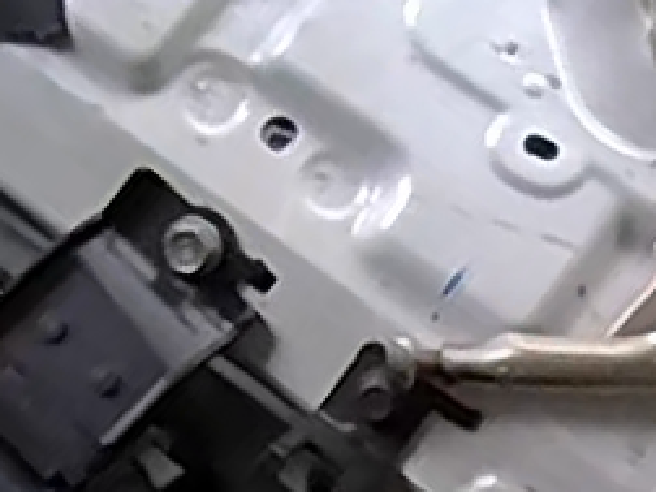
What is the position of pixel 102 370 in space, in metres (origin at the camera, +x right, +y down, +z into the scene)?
(-0.069, 0.038, 0.472)

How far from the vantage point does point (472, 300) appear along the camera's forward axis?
0.468 meters

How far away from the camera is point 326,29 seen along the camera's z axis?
1.603 ft

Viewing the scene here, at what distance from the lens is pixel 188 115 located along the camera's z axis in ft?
1.623

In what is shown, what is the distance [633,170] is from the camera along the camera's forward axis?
1.535ft

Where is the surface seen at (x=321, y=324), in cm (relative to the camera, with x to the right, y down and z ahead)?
(-0.2, 2.5, 48.2)

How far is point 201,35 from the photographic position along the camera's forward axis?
0.498 meters

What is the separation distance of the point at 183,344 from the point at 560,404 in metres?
0.119

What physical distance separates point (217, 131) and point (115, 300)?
64 mm

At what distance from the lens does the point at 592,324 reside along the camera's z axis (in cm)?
46.8

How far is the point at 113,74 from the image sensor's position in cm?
49.8

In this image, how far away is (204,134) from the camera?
19.43 inches

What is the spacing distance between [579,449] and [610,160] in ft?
0.297

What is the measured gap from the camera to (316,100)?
0.488 metres

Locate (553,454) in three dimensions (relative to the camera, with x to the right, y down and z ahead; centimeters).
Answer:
(7.0, 6.4, 46.3)
